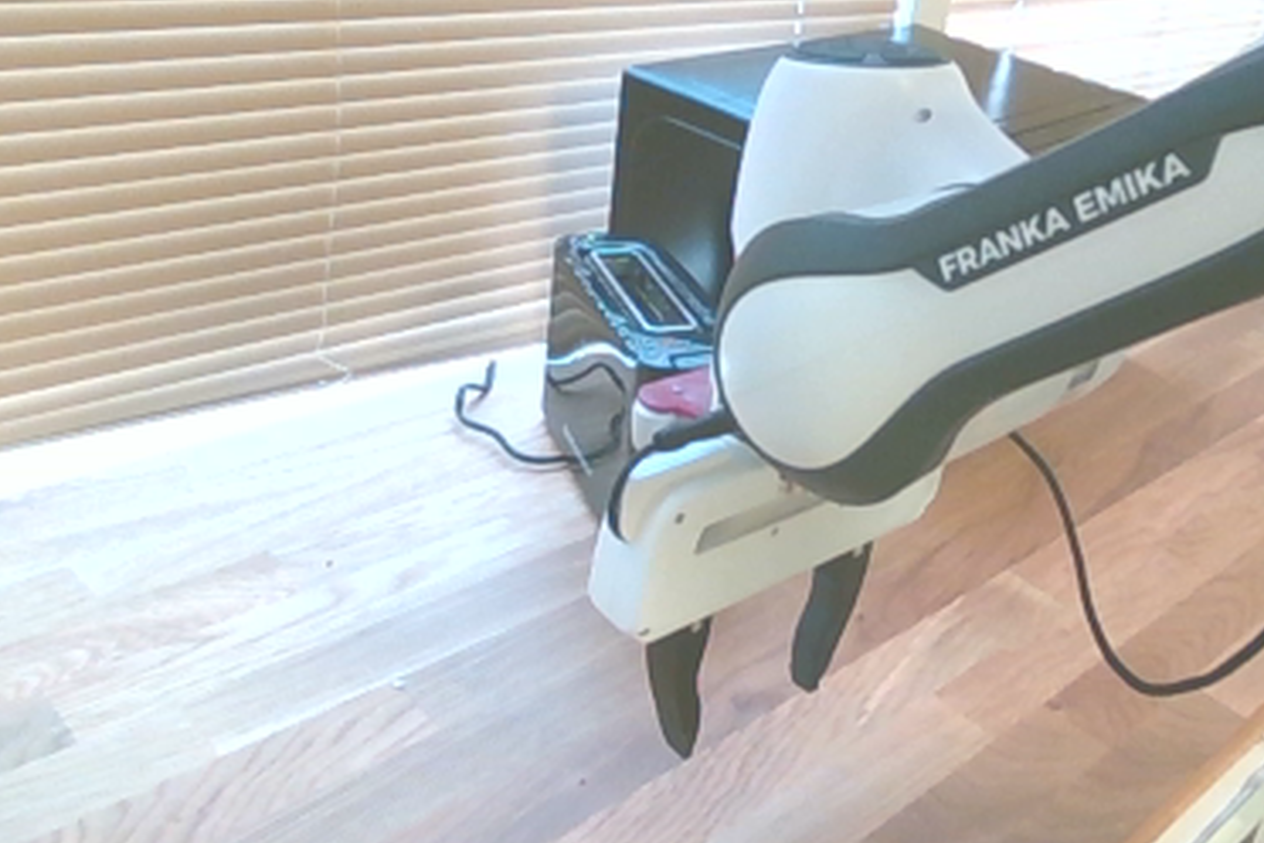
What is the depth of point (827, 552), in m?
0.656
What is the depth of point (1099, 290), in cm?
38.7
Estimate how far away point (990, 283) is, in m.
0.404
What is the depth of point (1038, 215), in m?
0.392
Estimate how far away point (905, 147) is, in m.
0.527
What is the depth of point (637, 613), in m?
0.575
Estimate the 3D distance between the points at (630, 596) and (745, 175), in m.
0.183
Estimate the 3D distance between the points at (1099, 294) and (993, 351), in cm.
3.8
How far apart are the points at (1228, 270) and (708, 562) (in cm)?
30.2
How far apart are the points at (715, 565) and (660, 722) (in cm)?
11.5
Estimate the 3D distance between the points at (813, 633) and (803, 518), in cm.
10.7
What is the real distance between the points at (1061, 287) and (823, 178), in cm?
16.4
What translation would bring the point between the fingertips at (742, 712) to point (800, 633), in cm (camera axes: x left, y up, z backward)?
-2.9, 3.6, -1.9
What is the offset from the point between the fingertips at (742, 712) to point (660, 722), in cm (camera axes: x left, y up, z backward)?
3.8, 0.4, 3.3
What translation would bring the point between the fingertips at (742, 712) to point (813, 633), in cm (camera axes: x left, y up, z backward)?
-3.6, 3.8, -1.1
